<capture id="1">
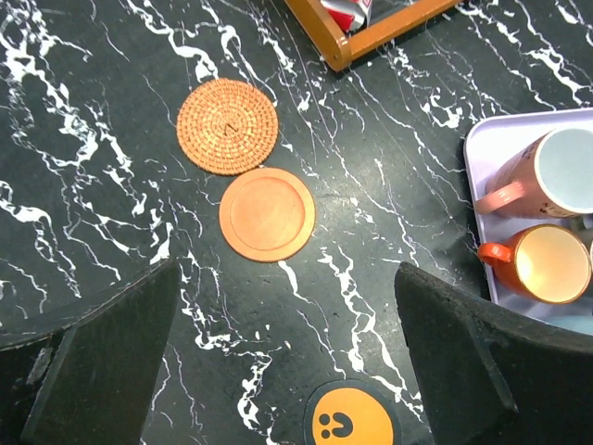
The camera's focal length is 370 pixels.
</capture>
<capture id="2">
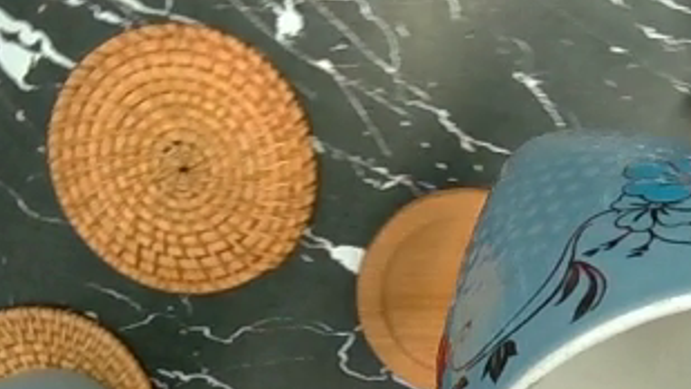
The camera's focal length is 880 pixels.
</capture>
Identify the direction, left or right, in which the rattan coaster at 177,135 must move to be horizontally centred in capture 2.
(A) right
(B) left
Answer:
A
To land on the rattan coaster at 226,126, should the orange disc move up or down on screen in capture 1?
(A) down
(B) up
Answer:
B
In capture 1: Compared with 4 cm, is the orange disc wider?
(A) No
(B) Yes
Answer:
B
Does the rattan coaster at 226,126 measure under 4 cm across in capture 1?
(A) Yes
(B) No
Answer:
B
